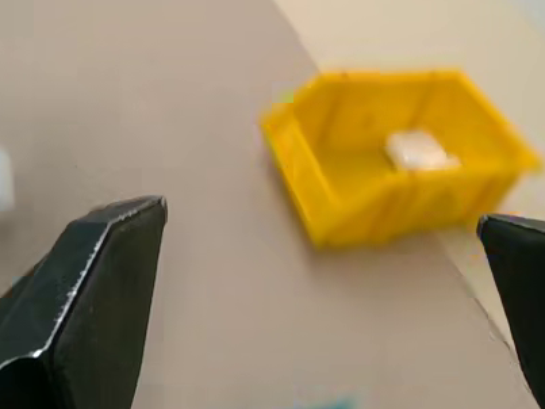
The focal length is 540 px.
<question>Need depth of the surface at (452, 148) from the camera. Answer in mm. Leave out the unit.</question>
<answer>437</answer>
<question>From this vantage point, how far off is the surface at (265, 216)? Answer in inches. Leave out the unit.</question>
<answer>14.6</answer>
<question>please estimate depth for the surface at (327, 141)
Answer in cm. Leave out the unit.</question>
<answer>42.8</answer>
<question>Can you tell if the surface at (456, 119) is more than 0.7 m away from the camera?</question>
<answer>no</answer>
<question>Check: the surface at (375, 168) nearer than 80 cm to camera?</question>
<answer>yes</answer>
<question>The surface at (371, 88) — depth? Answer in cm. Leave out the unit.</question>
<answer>40.6</answer>
